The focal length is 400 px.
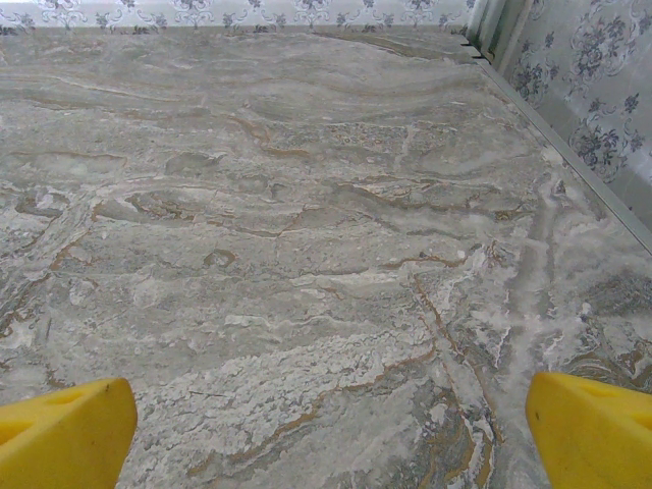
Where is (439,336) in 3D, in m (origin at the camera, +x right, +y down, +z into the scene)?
(0.050, 0.041, 0.177)

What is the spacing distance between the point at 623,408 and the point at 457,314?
0.113m

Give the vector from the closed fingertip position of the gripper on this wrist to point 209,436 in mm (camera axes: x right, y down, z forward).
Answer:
(-44, 34, 51)

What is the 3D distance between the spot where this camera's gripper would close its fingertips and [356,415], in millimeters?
67

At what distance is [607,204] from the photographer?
0.807ft

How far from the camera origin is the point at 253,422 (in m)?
0.148

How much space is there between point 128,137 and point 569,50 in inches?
15.15

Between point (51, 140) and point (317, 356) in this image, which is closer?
point (317, 356)

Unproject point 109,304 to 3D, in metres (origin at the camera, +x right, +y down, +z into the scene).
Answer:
(-0.097, 0.026, 0.176)

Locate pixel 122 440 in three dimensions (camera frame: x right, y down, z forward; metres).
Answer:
(-0.047, 0.045, 0.090)

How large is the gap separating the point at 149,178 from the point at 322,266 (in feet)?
0.383

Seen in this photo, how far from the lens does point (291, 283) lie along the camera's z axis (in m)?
0.190

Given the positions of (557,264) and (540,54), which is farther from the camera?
(540,54)

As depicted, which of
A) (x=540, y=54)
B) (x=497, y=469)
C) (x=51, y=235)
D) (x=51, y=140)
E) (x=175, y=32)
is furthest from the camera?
(x=540, y=54)

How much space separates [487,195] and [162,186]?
0.193 m

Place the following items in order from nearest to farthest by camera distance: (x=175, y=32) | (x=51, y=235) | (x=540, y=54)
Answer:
(x=51, y=235)
(x=175, y=32)
(x=540, y=54)

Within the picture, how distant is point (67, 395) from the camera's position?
0.082 meters

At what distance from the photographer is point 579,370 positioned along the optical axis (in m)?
0.171

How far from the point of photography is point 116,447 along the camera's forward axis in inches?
3.45

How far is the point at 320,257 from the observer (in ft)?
0.661

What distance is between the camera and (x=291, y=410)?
15.2 cm

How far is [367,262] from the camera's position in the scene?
0.202 m

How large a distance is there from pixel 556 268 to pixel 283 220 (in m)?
0.147

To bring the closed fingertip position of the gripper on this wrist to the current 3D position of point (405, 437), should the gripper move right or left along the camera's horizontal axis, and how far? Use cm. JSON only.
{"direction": "right", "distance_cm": 2.8}

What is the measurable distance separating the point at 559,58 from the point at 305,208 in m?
0.321

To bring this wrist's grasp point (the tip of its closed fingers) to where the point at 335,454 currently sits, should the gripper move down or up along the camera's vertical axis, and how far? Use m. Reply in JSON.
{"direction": "down", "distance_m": 0.041}

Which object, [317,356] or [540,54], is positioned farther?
[540,54]
